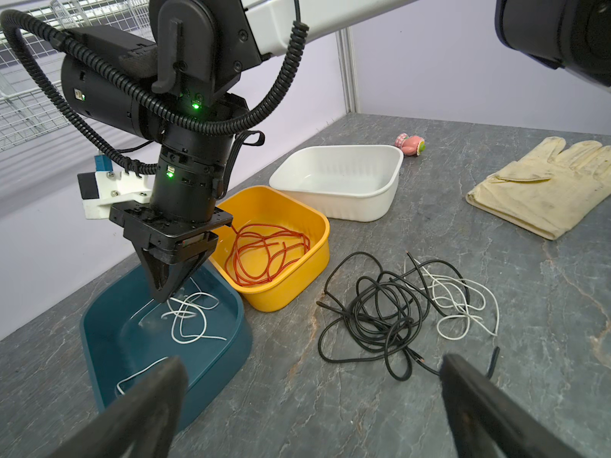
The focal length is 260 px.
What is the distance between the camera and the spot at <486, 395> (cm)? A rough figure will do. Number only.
7

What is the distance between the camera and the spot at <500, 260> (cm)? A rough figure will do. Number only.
34

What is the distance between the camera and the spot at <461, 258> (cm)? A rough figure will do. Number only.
36

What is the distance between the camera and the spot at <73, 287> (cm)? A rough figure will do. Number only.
55

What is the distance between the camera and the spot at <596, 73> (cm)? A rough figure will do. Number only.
15

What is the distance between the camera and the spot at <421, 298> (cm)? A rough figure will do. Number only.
33

